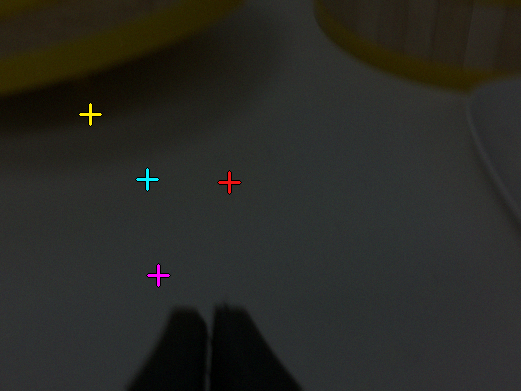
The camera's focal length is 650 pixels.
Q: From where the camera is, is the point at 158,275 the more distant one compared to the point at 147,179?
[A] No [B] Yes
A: A
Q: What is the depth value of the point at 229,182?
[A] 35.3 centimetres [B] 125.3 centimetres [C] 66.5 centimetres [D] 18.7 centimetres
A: A
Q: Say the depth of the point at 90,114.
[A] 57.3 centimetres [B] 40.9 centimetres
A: B
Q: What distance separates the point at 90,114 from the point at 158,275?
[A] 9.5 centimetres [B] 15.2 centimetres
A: B
